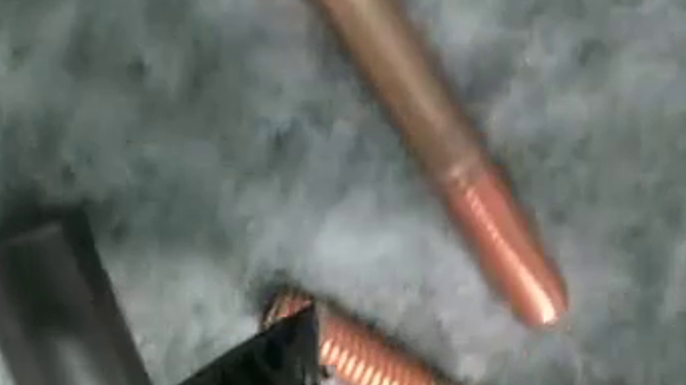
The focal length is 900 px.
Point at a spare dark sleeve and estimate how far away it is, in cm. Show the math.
Position in the image: (61, 327)
Edges: (3, 357), (120, 311)
Span in the image = √((120 - 3)² + (357 - 311)²) = 126 px
Physical span ≈ 1.7 cm
Distance = focal length × physical span / span in the image = 900 × 1.7 / 126 = 12.1 cm
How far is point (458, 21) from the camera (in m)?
0.14
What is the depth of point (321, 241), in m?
0.14
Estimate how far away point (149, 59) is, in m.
0.13
